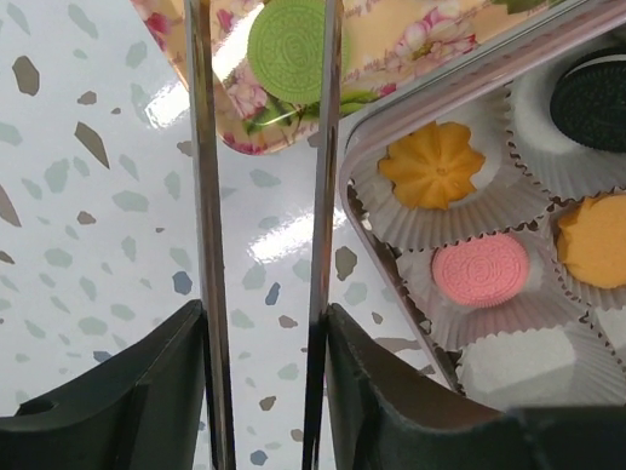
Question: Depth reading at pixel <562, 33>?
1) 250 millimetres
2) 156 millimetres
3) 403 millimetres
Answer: 2

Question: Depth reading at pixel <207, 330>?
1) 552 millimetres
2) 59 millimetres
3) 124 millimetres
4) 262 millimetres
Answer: 3

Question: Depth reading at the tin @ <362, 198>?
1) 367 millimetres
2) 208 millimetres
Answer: 2

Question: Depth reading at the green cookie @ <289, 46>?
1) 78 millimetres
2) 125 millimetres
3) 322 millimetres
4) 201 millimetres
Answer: 4

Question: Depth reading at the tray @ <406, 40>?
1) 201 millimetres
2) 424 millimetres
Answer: 1

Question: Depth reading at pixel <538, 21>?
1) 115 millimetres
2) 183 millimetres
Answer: 2

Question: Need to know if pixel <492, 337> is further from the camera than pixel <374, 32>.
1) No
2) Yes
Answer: 2

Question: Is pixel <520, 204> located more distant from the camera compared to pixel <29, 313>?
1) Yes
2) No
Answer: 2

